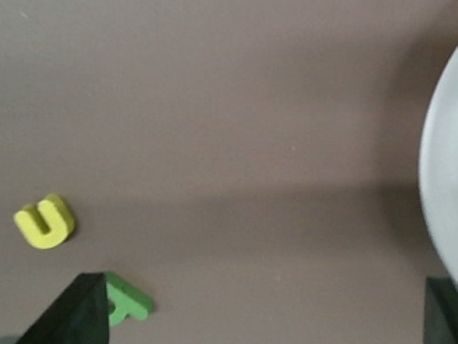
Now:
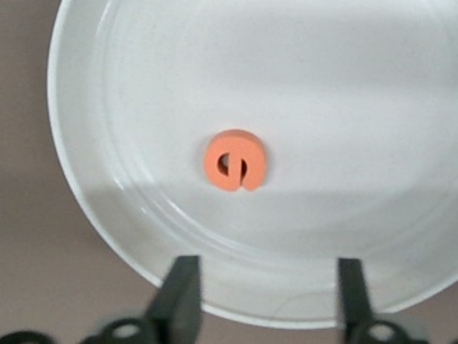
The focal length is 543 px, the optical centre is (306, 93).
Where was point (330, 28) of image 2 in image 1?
out of view
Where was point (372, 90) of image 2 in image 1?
out of view
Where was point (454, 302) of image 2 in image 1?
out of view
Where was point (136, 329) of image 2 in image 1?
on the gripper
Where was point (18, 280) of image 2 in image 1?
[357, 324]
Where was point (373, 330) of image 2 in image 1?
on the gripper
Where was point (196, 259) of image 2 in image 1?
on the gripper
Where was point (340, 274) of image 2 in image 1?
on the gripper
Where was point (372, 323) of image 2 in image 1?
on the gripper
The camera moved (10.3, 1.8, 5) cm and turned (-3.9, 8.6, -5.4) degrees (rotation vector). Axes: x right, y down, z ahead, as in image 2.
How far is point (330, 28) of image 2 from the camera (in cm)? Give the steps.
Same point in image 1: out of view, so can't triangulate
Estimated depth ≈ 21.7 cm
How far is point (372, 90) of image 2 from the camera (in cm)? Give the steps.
Same point in image 1: out of view, so can't triangulate
Estimated depth ≈ 22.6 cm
